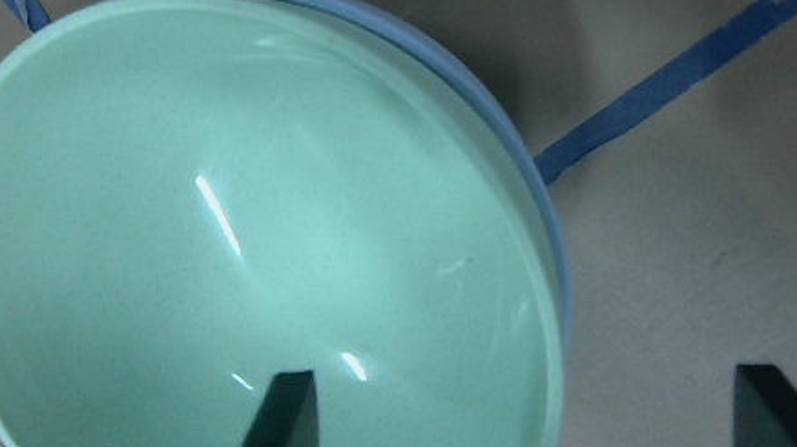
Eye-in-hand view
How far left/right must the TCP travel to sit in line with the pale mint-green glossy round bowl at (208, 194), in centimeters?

8.7 to the left

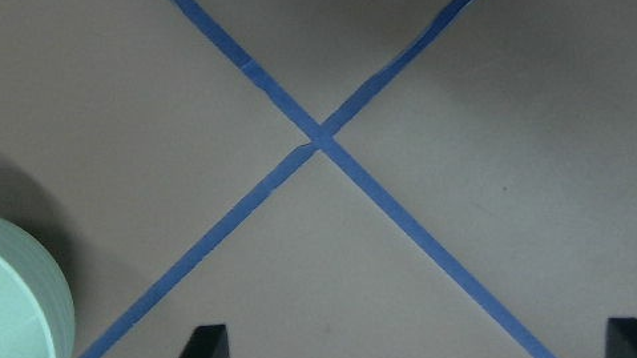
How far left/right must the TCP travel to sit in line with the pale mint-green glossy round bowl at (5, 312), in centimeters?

23.2 to the left

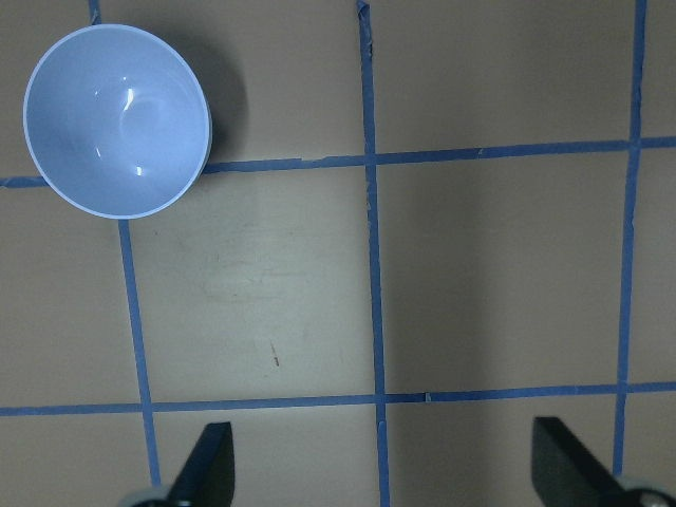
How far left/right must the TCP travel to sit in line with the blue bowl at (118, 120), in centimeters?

21.6 to the left

